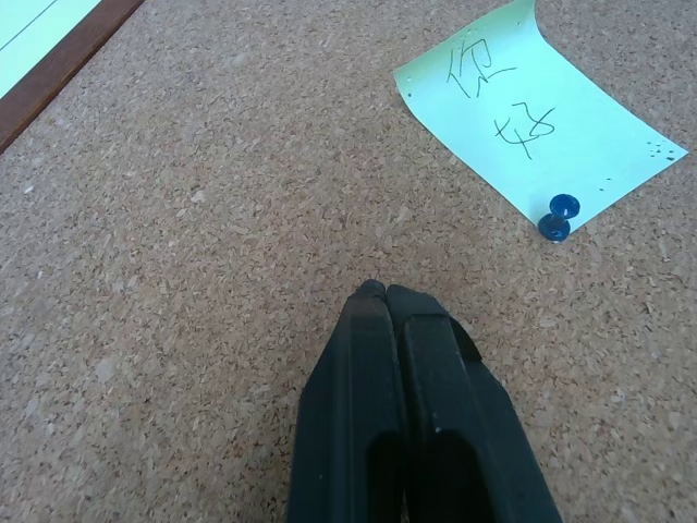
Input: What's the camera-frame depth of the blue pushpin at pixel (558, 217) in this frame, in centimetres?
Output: 11.0 cm
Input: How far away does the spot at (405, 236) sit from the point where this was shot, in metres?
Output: 0.117 m
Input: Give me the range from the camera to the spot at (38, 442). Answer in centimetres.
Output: 9.9 cm
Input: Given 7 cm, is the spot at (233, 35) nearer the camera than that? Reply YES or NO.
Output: NO
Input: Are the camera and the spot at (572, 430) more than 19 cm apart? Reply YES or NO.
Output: NO
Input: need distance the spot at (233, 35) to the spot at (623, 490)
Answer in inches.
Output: 7.5 in
